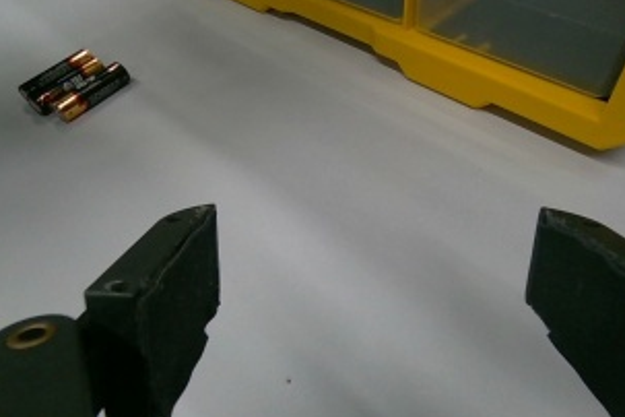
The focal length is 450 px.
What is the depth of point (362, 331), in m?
0.168
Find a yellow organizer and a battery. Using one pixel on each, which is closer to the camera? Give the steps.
Yellow organizer: at (560, 36), depth: about 21.2 cm
Battery: at (112, 79), depth: about 28.4 cm
Compare the depths: 21.2 < 28.4
Closer to the camera: yellow organizer
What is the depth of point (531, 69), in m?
0.230
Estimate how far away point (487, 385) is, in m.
0.152
